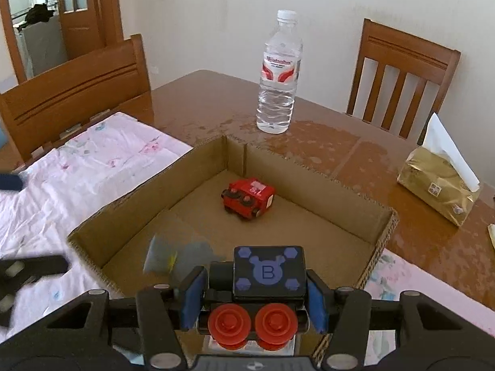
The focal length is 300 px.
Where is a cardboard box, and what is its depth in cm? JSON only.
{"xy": [344, 231], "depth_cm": 36.2}
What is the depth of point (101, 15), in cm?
156.8
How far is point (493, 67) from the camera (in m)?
0.743
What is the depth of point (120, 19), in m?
1.610
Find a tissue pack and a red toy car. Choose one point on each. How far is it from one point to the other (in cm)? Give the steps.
Tissue pack: at (428, 175), depth ≈ 39.6 cm
Red toy car: at (250, 196), depth ≈ 35.5 cm
Offset in the image plane ≈ 27.1 cm
Depth offset = 39.6 - 35.5 = 4.1 cm
Straight-line distance = √(offset in the image plane² + depth offset²) = √(27.1² + 4.1²) = 27.4 cm
